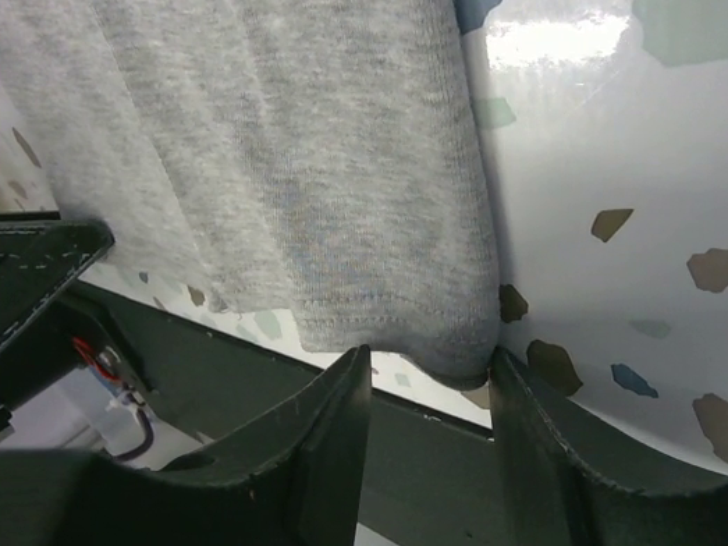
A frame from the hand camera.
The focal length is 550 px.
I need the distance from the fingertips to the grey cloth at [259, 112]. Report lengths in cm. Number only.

7.7

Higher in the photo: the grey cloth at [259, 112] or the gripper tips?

the grey cloth at [259, 112]

